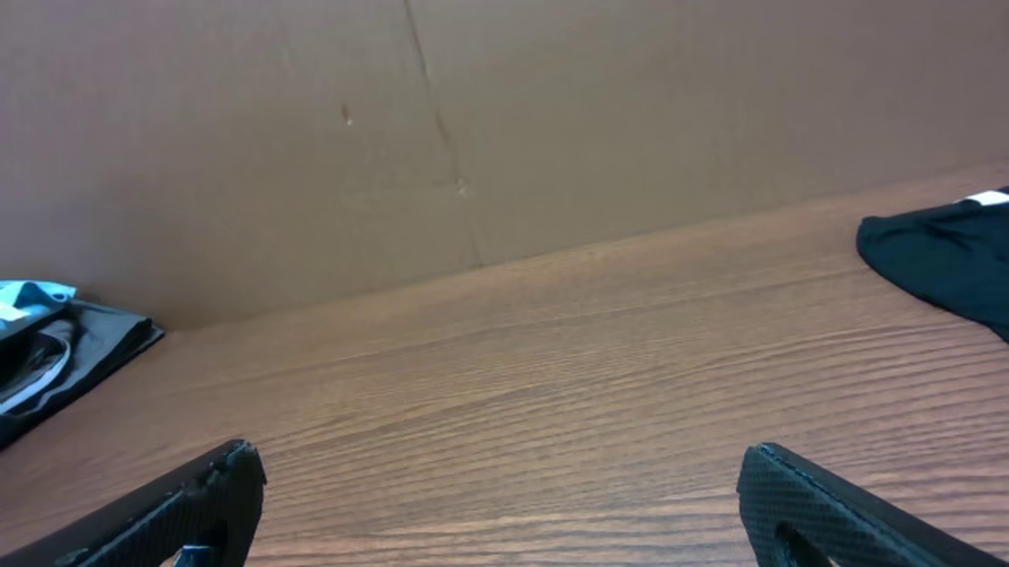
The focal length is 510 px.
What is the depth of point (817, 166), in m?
0.562
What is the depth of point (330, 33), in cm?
53.0
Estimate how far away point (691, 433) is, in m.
0.325
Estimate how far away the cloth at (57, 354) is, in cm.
59.3
